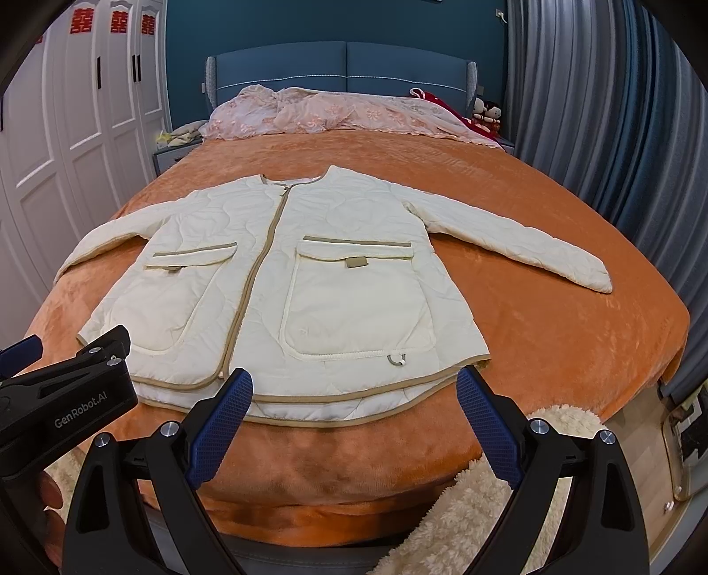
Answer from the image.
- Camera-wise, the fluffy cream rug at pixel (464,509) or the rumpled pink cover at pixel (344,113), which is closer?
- The fluffy cream rug, it seems.
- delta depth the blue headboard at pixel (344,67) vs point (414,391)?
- Close to 1.105 m.
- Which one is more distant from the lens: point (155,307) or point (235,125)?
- Point (235,125) is the farther one.
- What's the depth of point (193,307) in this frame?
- Roughly 0.288 m from the viewpoint.
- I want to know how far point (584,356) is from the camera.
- Depth: 0.268 m.
